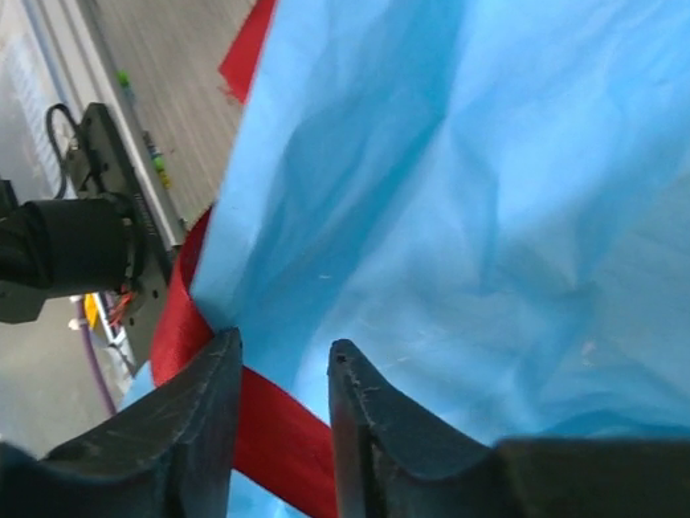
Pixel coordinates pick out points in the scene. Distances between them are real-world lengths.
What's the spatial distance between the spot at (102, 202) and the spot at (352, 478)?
32.9 cm
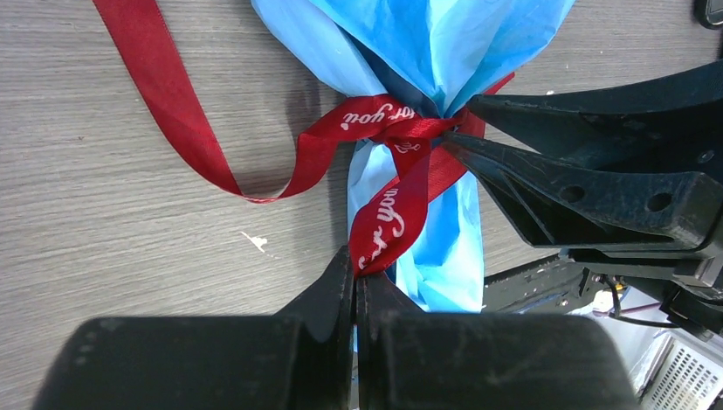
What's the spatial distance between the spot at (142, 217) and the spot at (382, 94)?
15.5 cm
